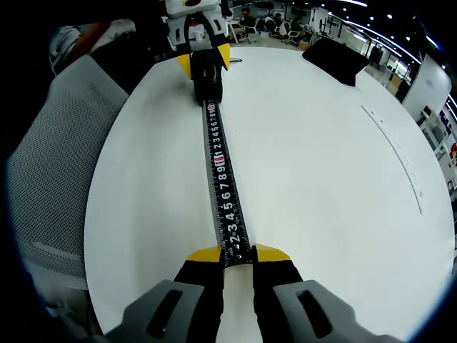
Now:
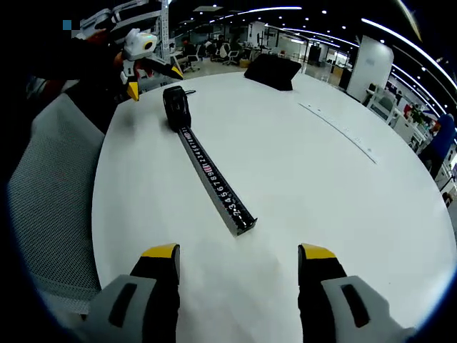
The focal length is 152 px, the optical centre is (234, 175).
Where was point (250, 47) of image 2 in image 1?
[312, 31]
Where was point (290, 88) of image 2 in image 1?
[353, 84]
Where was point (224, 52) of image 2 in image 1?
[284, 30]
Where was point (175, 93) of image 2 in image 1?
[205, 57]
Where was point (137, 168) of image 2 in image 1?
[145, 145]
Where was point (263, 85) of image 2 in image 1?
[322, 70]
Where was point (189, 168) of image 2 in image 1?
[202, 160]
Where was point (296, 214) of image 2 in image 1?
[317, 265]
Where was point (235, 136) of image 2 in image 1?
[276, 126]
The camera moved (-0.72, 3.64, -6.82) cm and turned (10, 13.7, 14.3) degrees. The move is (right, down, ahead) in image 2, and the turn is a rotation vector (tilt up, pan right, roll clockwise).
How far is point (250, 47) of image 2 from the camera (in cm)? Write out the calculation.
Same point in image 1: (312, 31)
Lens distortion: too large to triangulate
Depth by eye ≈ 370.9 cm
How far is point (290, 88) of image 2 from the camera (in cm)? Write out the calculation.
Same point in image 1: (353, 84)
Lens distortion: too large to triangulate
Depth by eye ≈ 49.9 cm
